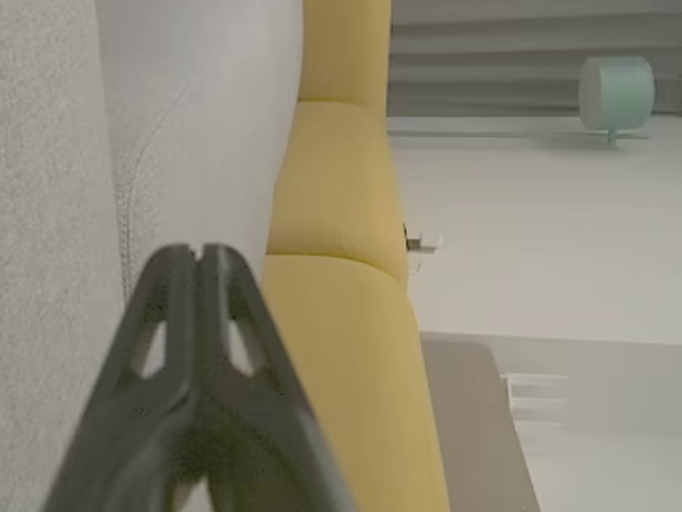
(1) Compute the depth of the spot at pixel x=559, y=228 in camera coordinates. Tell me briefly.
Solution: In camera coordinates, the spot at pixel x=559, y=228 has a depth of 263.9 cm.
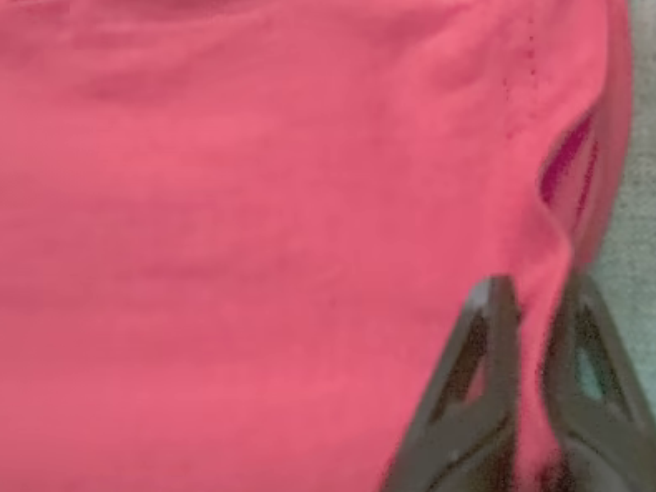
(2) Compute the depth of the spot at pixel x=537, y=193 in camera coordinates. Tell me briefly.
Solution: In camera coordinates, the spot at pixel x=537, y=193 has a depth of 10.2 cm.
